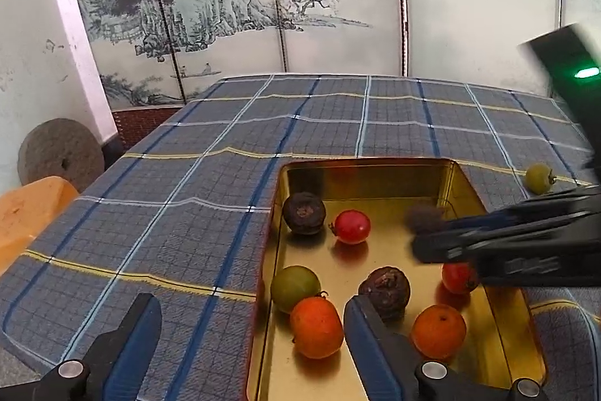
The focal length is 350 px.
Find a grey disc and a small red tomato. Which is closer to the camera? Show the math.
Grey disc: at (61, 148), depth ≈ 146.7 cm
Small red tomato: at (351, 227), depth ≈ 28.5 cm
Compare the depths: 28.5 < 146.7
Closer: small red tomato
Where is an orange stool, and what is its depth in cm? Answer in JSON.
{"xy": [23, 212], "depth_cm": 76.3}
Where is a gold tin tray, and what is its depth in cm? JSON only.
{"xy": [298, 396], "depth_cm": 20.1}
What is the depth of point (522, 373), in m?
0.151
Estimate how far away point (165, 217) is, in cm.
37.6
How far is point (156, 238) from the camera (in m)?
0.345
